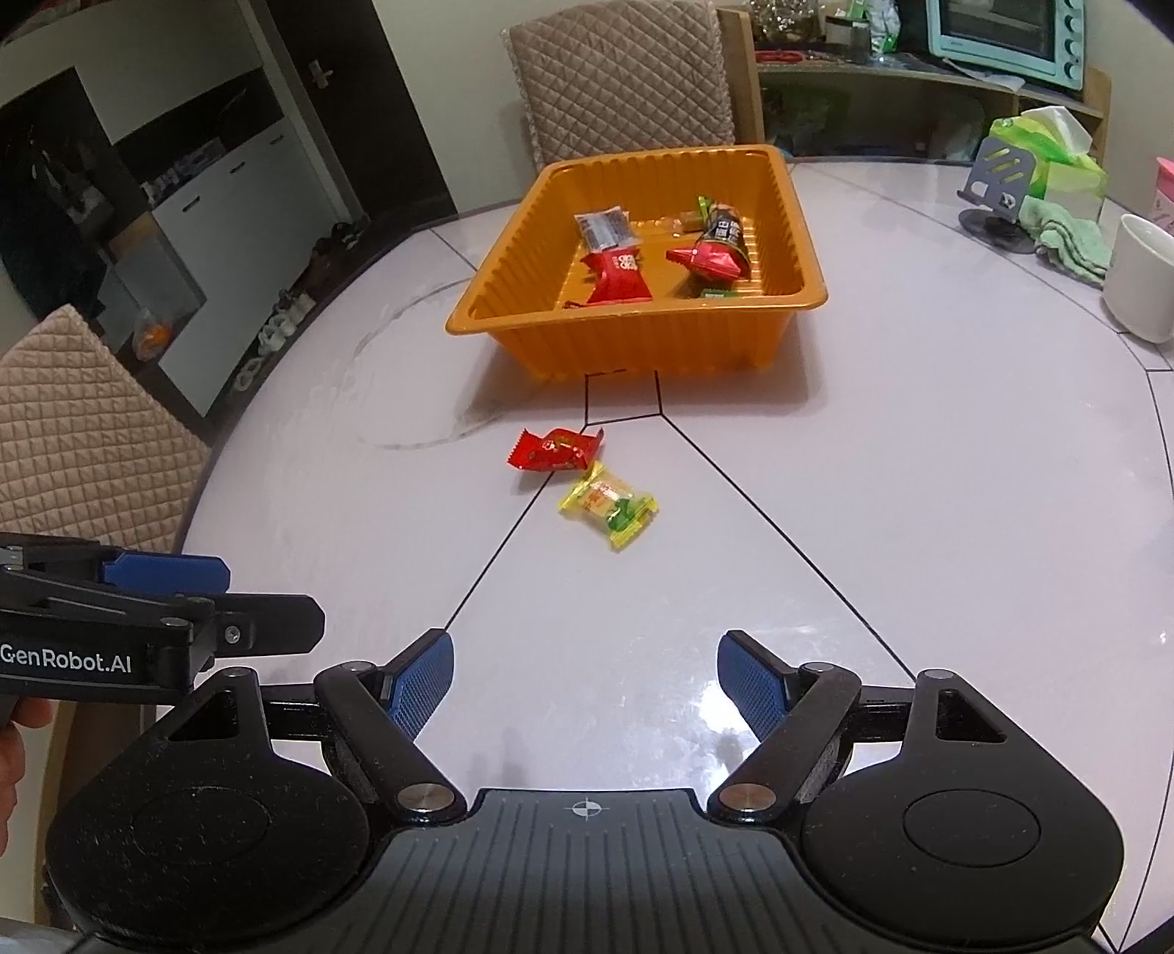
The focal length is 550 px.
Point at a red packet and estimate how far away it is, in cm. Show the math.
Position in the image: (556, 450)
Edges: (512, 448), (598, 452)
Apparent size = √((598 - 512)² + (452 - 448)²) = 86 px
Actual size ≈ 4.7 cm
Depth = focal length · actual size / apparent size = 550 · 4.7 / 86 = 30.1 cm
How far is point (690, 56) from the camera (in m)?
0.801
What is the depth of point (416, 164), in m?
2.492
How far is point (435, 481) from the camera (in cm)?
32.8
